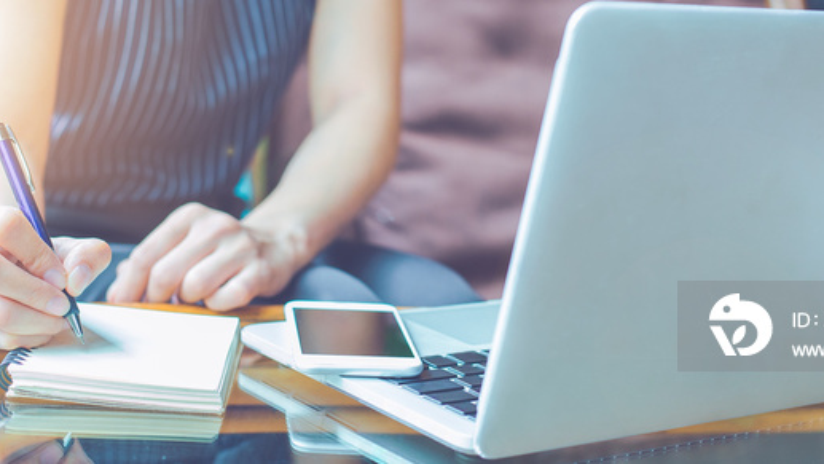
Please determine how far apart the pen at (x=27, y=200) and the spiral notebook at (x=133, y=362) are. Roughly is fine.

11 cm

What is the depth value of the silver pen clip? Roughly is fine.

71 cm

